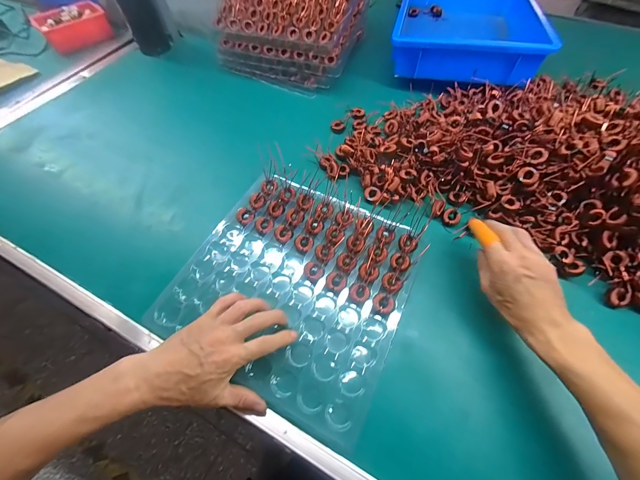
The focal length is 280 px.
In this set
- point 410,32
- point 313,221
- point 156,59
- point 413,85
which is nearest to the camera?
point 313,221

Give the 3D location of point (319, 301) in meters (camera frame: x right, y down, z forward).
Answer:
(-0.001, 0.083, 0.377)

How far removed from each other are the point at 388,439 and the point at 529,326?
0.21 meters

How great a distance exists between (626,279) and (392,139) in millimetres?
376

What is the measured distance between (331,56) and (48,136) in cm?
56.4

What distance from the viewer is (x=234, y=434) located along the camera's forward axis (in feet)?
2.89

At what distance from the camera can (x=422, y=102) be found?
22.11 inches

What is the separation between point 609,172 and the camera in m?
0.38

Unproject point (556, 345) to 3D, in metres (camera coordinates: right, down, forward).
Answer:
(0.238, 0.106, 0.280)

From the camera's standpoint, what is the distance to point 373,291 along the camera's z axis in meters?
0.37

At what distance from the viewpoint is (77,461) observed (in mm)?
817

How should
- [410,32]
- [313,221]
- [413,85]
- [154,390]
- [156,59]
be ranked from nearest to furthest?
1. [154,390]
2. [313,221]
3. [413,85]
4. [156,59]
5. [410,32]

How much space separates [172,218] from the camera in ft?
1.46

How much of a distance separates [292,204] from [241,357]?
23.3 cm

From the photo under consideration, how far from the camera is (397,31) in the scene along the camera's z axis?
55.6 cm

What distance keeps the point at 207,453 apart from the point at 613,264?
1.08 metres

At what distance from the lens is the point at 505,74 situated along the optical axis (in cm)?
53.7

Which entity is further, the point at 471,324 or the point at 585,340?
the point at 471,324

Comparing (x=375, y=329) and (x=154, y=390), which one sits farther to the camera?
(x=375, y=329)

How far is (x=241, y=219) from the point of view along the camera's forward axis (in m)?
0.43

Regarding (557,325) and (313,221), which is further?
(313,221)

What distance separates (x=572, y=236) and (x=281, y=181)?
0.44 meters

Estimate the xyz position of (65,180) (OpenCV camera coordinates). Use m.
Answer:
(-0.449, -0.106, 0.493)
